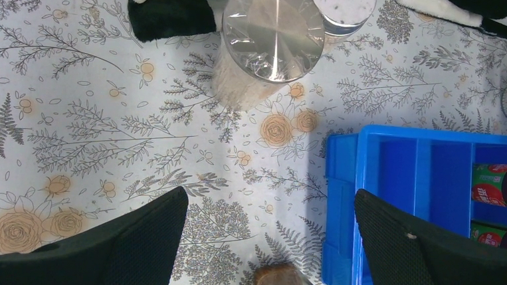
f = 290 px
Query: Of the green-and-red paper label near (488, 173) and the blue divided plastic tray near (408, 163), which do my fingertips lie closer to?
Result: blue divided plastic tray
